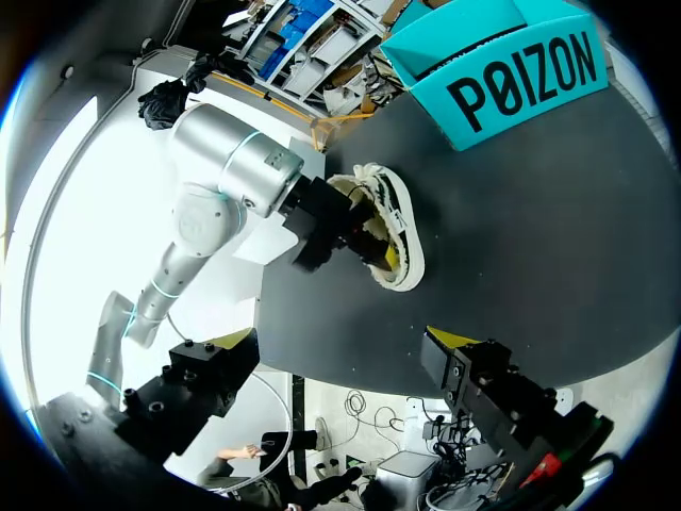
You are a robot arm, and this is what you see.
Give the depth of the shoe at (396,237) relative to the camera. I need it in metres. about 0.315 metres
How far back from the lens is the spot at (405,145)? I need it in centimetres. about 42.6 centimetres
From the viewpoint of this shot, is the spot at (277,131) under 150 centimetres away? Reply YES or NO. NO
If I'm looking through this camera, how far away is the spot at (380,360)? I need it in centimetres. about 34.1 centimetres
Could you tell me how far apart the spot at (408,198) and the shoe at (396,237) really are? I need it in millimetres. about 107 millimetres
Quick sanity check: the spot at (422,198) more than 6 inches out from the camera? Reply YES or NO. YES
